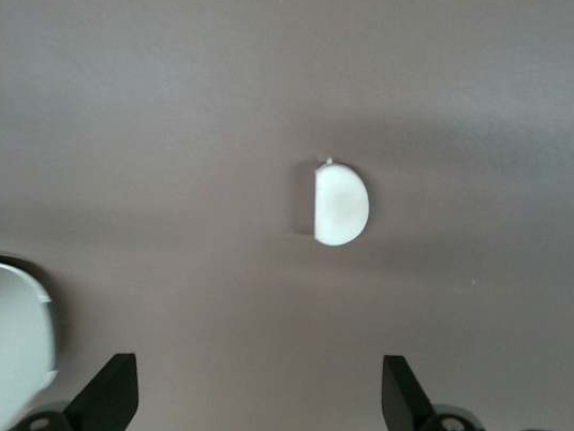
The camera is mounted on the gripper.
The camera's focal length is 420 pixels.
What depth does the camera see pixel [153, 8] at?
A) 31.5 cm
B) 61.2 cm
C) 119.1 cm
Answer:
A
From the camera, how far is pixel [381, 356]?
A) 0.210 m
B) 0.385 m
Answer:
B
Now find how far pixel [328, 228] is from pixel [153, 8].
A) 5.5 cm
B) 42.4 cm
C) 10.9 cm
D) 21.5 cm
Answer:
D
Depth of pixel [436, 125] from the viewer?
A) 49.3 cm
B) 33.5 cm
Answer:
B
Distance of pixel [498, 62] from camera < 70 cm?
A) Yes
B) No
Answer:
A
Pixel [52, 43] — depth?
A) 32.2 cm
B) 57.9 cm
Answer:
A
